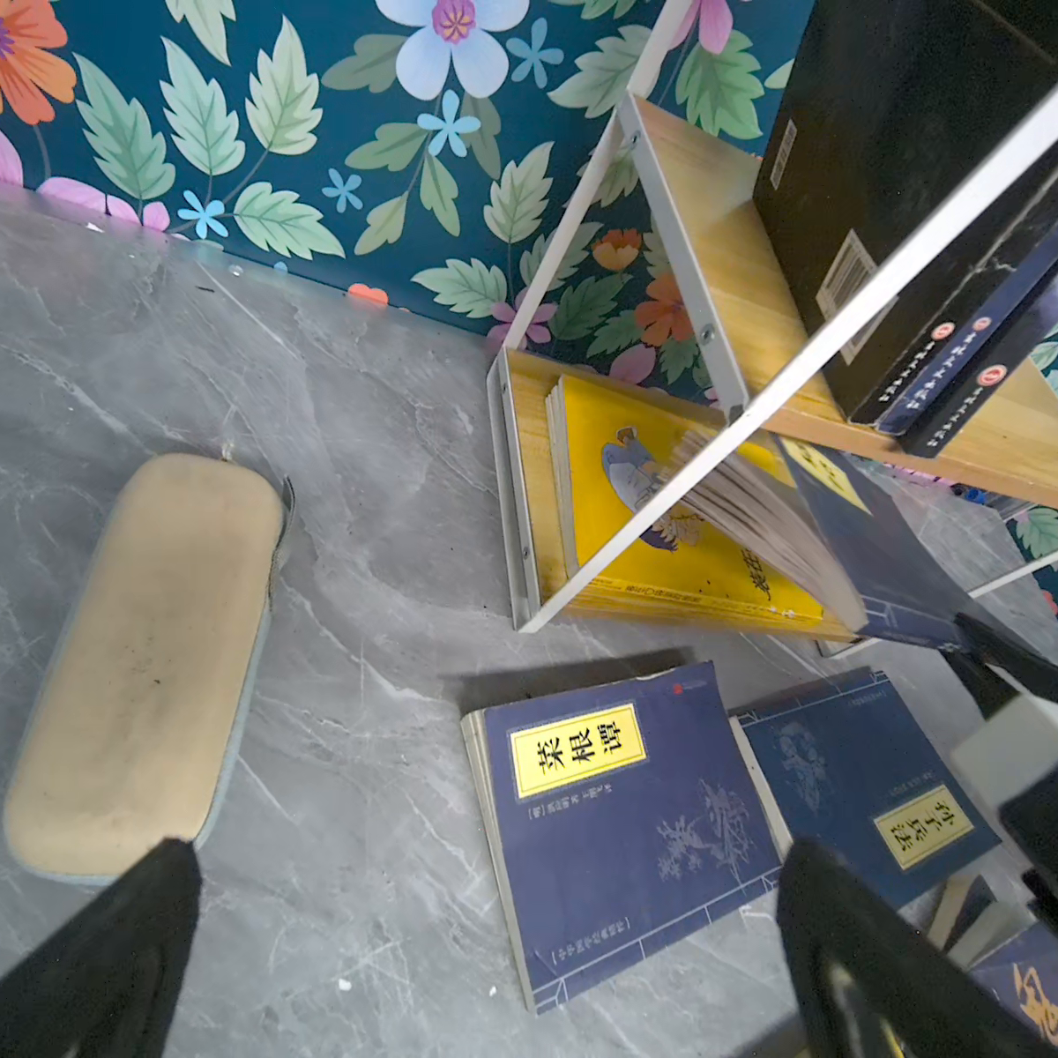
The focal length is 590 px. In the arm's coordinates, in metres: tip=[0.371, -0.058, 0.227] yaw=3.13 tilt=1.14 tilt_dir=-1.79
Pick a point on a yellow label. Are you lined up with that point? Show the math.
Yellow label: at (580, 750)
Spot straight below the gripper: (286, 956)
Error right in the image ≈ 0.139 m
Error up in the image ≈ 0.090 m
Image right, in the arm's axes = (cos(yaw), sin(yaw)) = (cos(3.13), sin(3.13)) = (-1.000, 0.012)
Image up, in the arm's axes = (-sin(yaw), cos(yaw)) = (-0.012, -1.000)
Move = error right * image right + error up * image up = 0.139 * (-1.000, 0.012) + 0.090 * (-0.012, -1.000) = (-0.140, -0.088) m
Target = tip + move = (0.371, -0.058) + (-0.140, -0.088) = (0.231, -0.146) m
Length of the move = sqrt((-0.140)^2 + (-0.088)^2) = 0.165 m
Lined up (within 0.02 m)? 0.165 >= 0.02, so no
